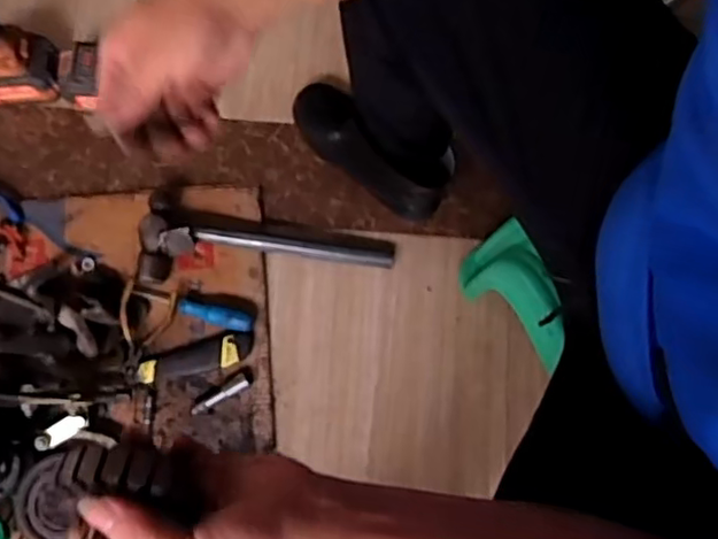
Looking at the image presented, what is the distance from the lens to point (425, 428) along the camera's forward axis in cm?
90.9

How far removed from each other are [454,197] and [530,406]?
1.006 ft

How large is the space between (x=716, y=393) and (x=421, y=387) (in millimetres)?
615

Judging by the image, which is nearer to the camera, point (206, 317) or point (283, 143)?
point (206, 317)

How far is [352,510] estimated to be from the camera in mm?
375

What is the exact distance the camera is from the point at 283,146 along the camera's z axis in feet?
3.333

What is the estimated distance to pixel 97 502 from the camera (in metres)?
0.346

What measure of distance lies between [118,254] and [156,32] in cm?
56.0

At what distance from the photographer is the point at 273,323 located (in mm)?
940

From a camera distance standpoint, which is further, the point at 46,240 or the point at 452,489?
the point at 46,240

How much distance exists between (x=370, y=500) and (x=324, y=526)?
3.7 centimetres

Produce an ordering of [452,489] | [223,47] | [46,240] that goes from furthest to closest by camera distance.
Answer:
1. [46,240]
2. [452,489]
3. [223,47]

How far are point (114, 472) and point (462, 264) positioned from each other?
2.223ft

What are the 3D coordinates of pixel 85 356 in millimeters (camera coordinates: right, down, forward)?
(-343, 109, 895)

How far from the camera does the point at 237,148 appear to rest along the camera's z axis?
101.5cm

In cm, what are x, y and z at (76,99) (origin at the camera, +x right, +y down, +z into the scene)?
(-39.0, -23.5, 98.3)

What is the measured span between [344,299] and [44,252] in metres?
0.408

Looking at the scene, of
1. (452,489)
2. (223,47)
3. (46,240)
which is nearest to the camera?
(223,47)

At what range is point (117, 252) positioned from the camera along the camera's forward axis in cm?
95.0

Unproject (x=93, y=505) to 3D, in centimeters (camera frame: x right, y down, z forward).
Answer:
(-12.9, 11.4, 34.6)

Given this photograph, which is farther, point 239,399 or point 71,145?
point 71,145

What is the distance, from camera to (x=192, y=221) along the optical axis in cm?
95.0

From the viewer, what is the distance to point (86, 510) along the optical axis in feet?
1.133
